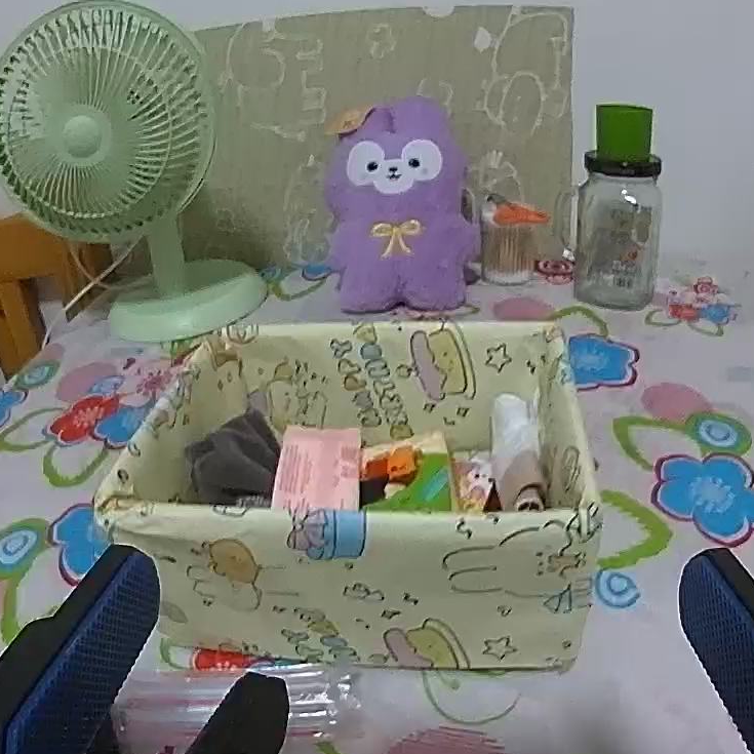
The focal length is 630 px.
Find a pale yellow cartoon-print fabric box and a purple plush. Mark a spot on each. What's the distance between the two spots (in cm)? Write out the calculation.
Pale yellow cartoon-print fabric box: at (362, 589), depth ≈ 22.7 cm
Purple plush: at (402, 241), depth ≈ 56.3 cm
Offset across the image ≈ 20.0 cm
Depth offset = 56.3 − 22.7 = 33.6 cm
Straight-line distance = √(offset across the image² + depth offset²) = √(20.0² + 33.6²) = 39.1 cm
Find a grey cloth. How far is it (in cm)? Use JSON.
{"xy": [237, 459], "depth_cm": 27.9}
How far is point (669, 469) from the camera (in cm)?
37.0
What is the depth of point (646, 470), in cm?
37.2
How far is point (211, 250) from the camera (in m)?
0.720
